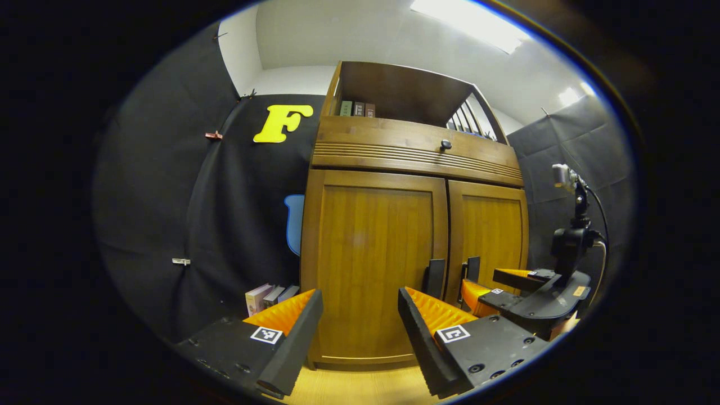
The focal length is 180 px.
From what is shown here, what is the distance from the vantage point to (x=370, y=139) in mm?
365

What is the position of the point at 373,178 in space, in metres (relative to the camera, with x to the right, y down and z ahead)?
(0.030, -0.060, 0.342)

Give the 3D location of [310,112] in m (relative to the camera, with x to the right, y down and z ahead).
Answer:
(-0.267, -0.598, 0.864)

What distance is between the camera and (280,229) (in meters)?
0.72

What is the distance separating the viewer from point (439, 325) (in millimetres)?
77

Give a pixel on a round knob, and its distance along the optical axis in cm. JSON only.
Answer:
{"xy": [445, 144], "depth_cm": 34.6}

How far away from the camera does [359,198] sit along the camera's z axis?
33.7 centimetres

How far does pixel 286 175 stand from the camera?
2.522ft

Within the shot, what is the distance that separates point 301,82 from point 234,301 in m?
1.58

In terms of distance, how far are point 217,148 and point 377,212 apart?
916mm

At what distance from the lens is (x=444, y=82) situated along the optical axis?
516 mm

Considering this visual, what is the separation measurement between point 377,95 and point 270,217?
30.88 inches

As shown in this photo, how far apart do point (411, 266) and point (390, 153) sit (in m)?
0.26

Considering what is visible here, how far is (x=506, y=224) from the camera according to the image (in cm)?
33.5

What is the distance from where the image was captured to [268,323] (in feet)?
0.26

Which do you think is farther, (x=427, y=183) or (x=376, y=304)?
(x=427, y=183)

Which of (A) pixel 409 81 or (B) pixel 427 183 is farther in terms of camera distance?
(A) pixel 409 81

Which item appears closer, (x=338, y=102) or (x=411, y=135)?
(x=411, y=135)
